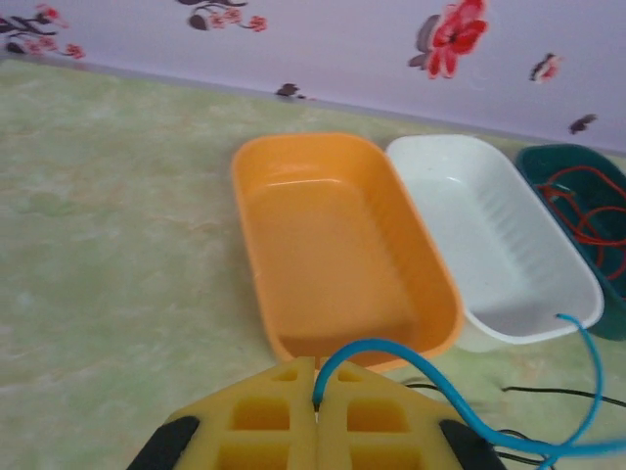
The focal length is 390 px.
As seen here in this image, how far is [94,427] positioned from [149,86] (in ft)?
1.30

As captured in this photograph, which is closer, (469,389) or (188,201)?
(469,389)

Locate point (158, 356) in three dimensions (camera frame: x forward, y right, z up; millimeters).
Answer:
(307, -124, -98)

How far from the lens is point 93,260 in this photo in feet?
1.12

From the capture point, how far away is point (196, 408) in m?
0.07

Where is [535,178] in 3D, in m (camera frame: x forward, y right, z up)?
(0.520, 0.303, 0.076)

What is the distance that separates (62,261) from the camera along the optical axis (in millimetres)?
334

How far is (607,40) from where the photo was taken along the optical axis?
517 millimetres

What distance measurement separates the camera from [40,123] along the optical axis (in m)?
0.42

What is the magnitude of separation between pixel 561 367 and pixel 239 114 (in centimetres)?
46.2

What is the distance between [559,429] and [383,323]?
18.3 cm

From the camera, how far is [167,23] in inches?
18.77

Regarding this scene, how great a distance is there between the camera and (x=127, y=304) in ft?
1.07

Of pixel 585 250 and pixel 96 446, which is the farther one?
pixel 585 250

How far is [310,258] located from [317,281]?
2.5 centimetres

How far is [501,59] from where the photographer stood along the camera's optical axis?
53.3 cm

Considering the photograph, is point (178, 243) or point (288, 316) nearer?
point (288, 316)

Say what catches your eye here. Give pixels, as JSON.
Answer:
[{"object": "blue cable", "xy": [393, 350]}]
